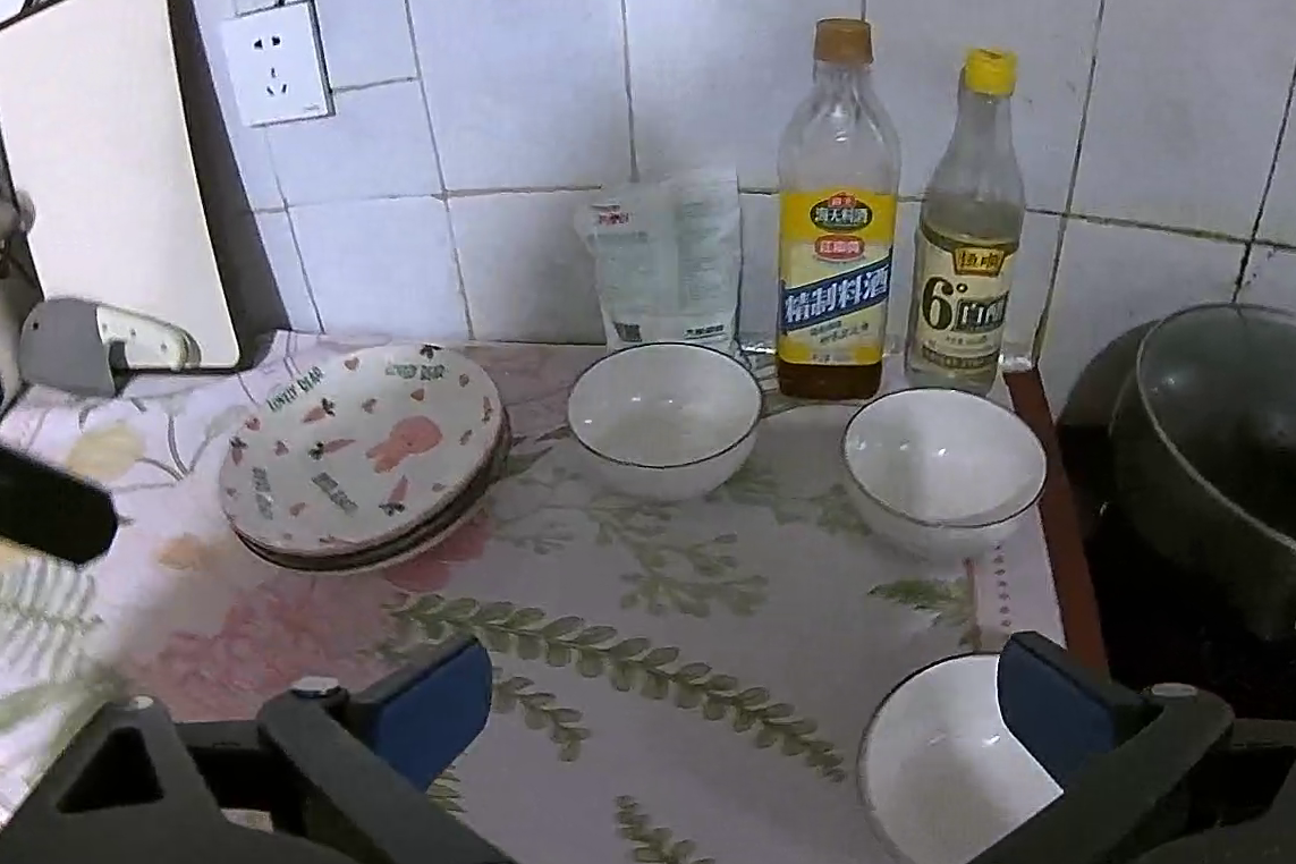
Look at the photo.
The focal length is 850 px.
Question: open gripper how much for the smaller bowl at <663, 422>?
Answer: The true width of the smaller bowl at <663, 422> is 113 mm.

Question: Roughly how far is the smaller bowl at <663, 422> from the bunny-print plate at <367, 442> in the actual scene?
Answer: The smaller bowl at <663, 422> and the bunny-print plate at <367, 442> are 201 mm apart.

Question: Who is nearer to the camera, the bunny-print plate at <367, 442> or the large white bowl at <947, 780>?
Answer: Out of the bunny-print plate at <367, 442> and the large white bowl at <947, 780>, closest to the camera is the large white bowl.

